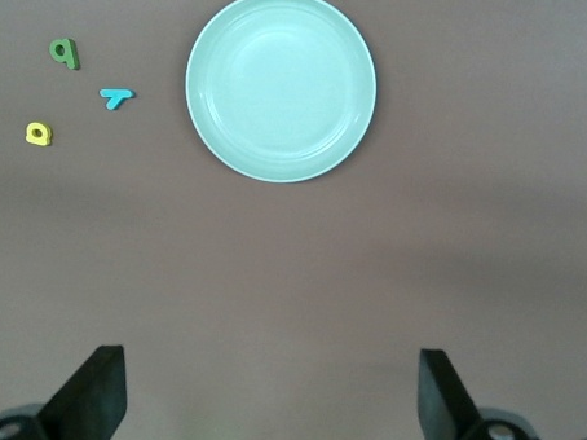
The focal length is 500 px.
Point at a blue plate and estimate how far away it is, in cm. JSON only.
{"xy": [282, 71], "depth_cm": 53.8}
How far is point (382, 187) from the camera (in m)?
0.570
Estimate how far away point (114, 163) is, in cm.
57.6
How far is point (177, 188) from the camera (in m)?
0.580
